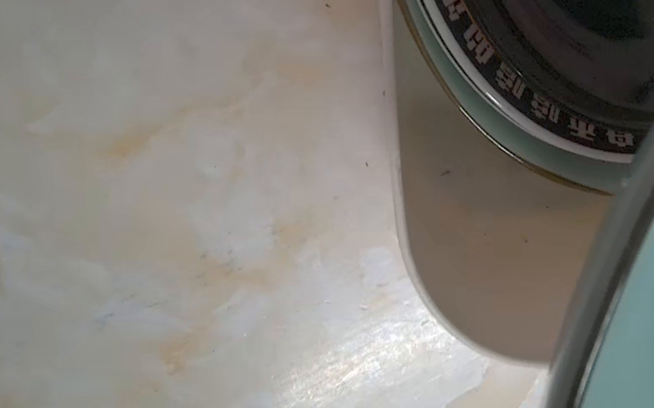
Query: Guess how far pixel column 3, row 20 is from the lens. Round it. Tell me briefly.
Result: Approximately 21 cm.
Query: Which sits further from the lens, pixel column 524, row 59 or pixel column 135, row 228? Tell me briefly.
Result: It's pixel column 135, row 228.
Query: How far is pixel column 3, row 20 away from pixel column 135, row 228? Round it. Tell me briefly.
Result: Around 7 cm, point to point.
Query: In three-dimensional space, how far apart are pixel column 34, row 287 and pixel column 113, row 138? Round it. Tell me briefly.
Result: Estimated: 5 cm.
Query: Does the gap between the lens and pixel column 34, row 287 exceed 10 cm? (Y/N)
Result: Y.
Query: What's the camera's distance to pixel column 113, row 138? Round it. Tell me briefly.
Result: It's about 22 cm away.
Query: What distance is pixel column 88, row 239 from the camera at? Round it. Tell me briefly.
Result: Depth: 23 cm.
